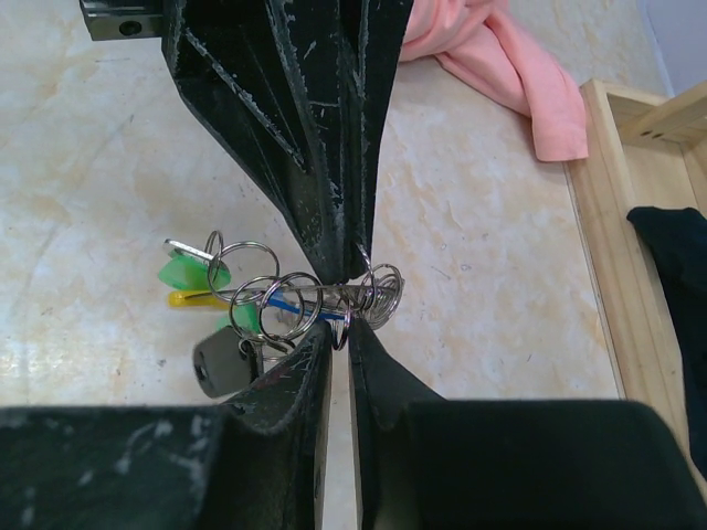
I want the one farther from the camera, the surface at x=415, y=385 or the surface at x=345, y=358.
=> The surface at x=345, y=358.
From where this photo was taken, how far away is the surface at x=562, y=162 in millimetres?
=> 432 mm.
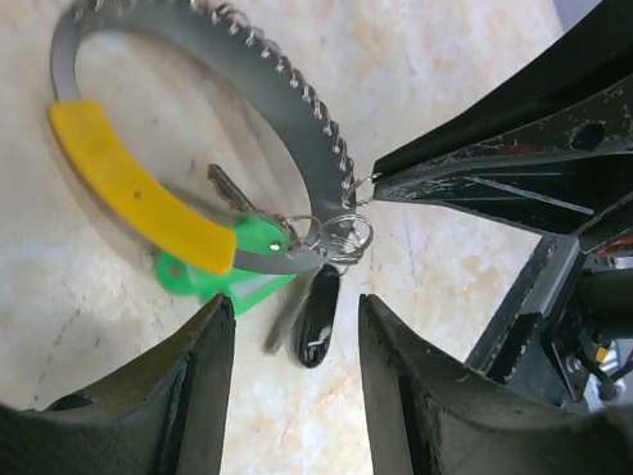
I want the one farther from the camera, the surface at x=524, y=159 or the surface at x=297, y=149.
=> The surface at x=297, y=149.
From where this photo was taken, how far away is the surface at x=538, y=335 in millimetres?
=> 407 mm.
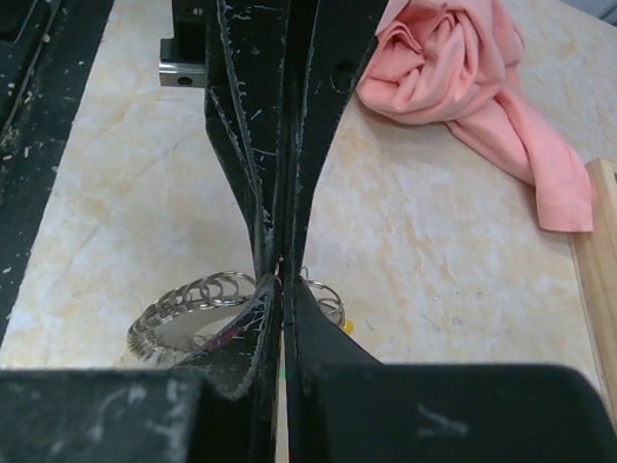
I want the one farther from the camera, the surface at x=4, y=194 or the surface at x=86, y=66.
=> The surface at x=86, y=66.
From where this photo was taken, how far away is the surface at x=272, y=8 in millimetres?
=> 119 mm.
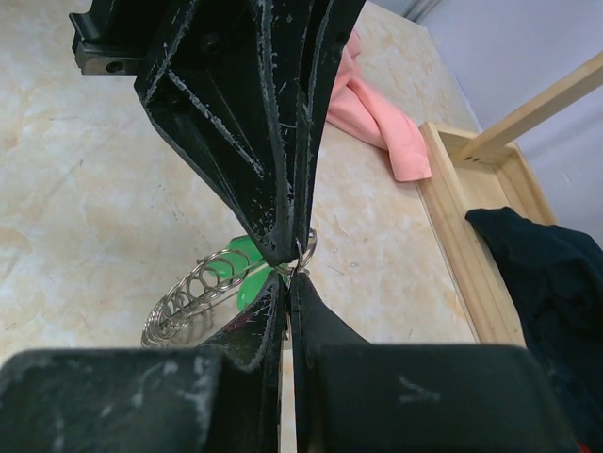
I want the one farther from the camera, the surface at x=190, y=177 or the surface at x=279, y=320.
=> The surface at x=190, y=177.
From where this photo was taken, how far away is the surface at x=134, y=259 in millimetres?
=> 269 mm.
